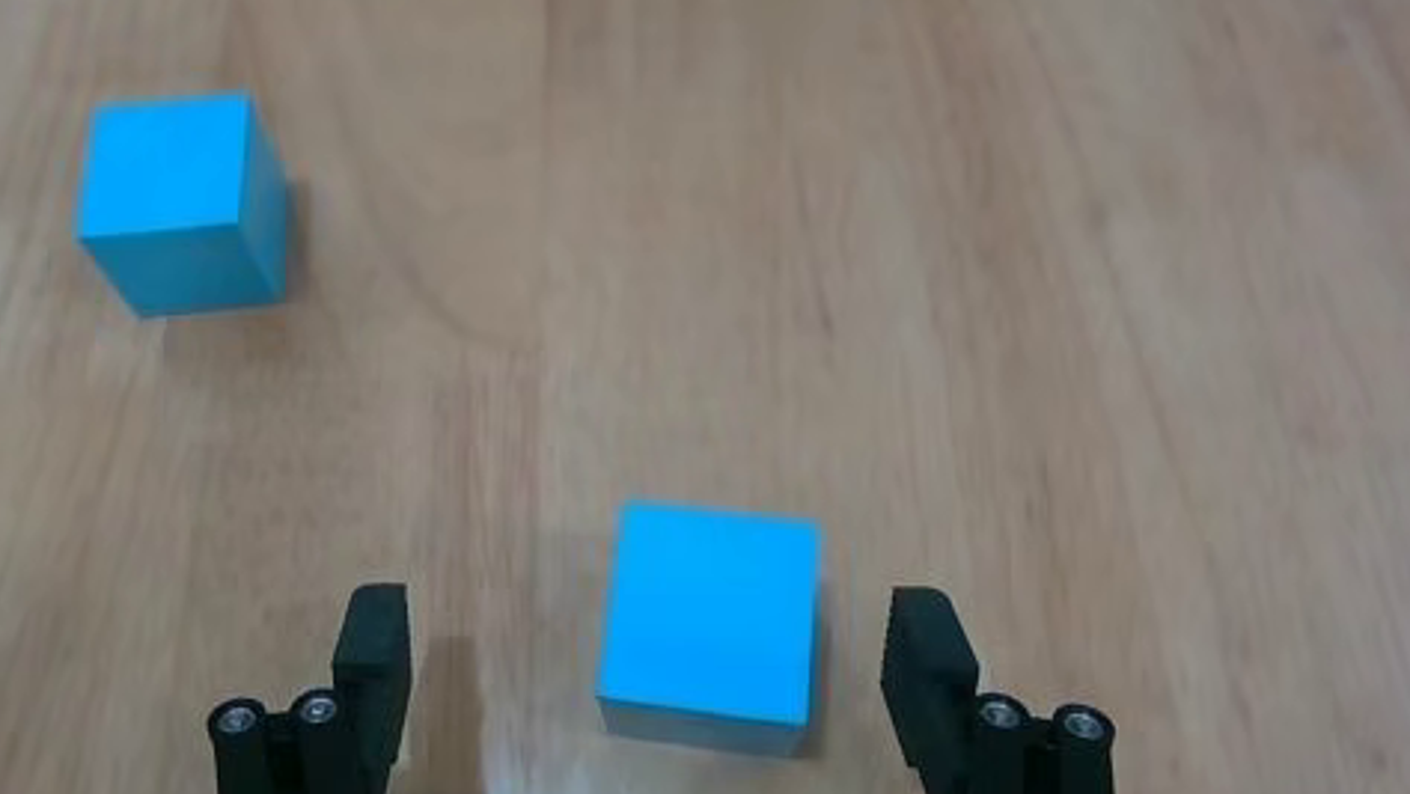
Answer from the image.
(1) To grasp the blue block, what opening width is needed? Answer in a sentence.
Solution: I'd estimate 3.0 cm.
